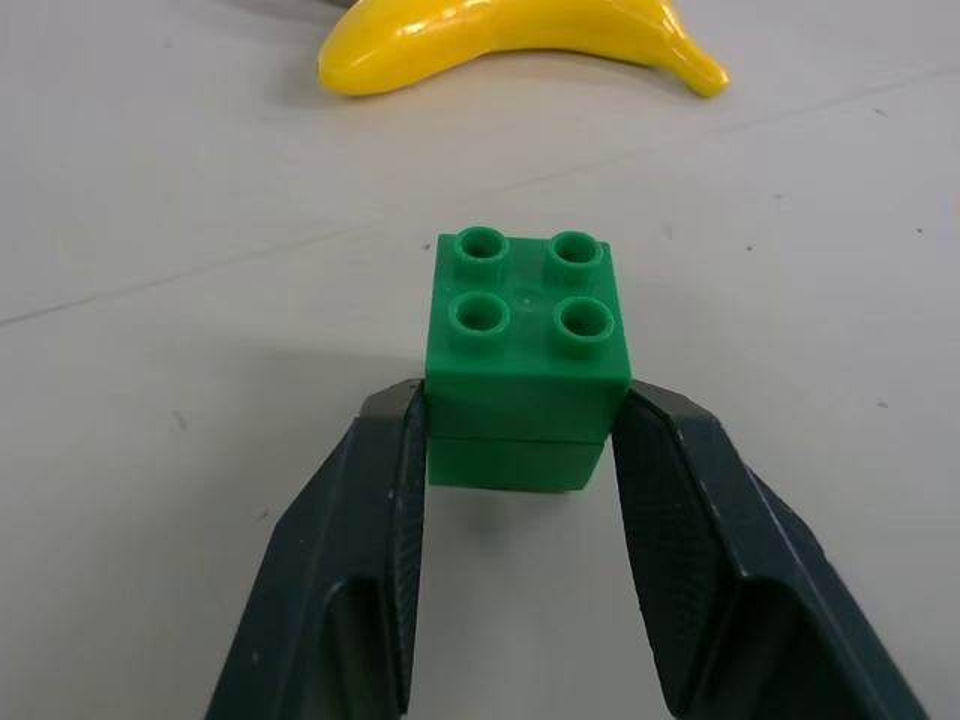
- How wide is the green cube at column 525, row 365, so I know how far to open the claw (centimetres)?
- approx. 3.1 cm
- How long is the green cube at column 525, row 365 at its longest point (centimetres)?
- approx. 4.5 cm
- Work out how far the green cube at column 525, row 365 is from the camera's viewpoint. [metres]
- approx. 0.090 m
